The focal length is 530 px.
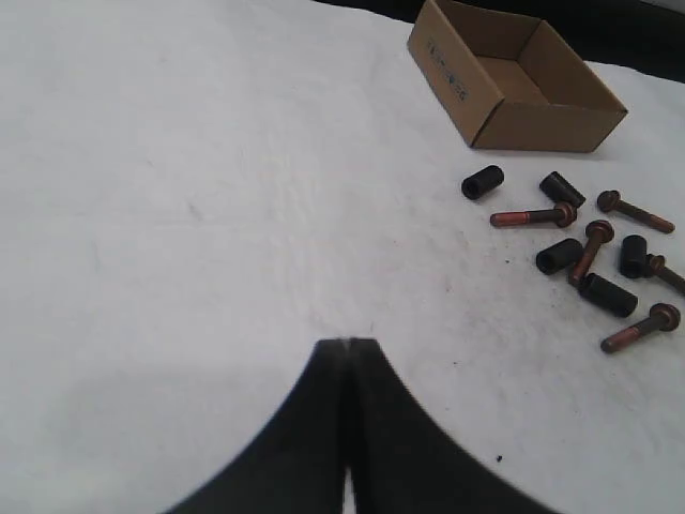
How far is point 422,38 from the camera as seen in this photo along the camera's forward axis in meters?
0.501

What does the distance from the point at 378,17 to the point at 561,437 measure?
432 millimetres

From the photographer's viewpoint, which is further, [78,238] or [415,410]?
[78,238]

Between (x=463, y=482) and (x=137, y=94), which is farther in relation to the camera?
(x=137, y=94)

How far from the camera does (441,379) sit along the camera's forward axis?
283 millimetres

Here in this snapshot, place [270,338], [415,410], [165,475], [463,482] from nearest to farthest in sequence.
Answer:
[463,482], [415,410], [165,475], [270,338]

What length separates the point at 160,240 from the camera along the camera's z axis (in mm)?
281

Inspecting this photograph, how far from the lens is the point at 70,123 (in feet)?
1.026

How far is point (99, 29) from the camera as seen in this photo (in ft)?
1.244

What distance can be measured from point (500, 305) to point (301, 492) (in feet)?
0.948

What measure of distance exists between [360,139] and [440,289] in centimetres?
13.8

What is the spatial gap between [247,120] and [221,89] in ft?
0.116

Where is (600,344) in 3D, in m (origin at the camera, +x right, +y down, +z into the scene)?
(0.164, 0.070, 0.339)

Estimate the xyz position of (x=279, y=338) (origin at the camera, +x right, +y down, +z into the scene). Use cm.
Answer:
(-3.2, 5.3, 26.7)

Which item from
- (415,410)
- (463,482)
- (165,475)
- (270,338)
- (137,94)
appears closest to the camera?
(463,482)

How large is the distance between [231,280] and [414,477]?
22.3 cm

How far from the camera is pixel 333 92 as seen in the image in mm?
429

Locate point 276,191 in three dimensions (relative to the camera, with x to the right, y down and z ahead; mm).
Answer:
(-42, -27, 334)

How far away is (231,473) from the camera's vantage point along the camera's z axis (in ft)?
0.229

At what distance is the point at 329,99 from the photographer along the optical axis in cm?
42.2

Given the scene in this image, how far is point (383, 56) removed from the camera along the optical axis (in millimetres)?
499

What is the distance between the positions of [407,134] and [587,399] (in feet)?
0.756

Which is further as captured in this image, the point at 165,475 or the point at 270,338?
the point at 270,338
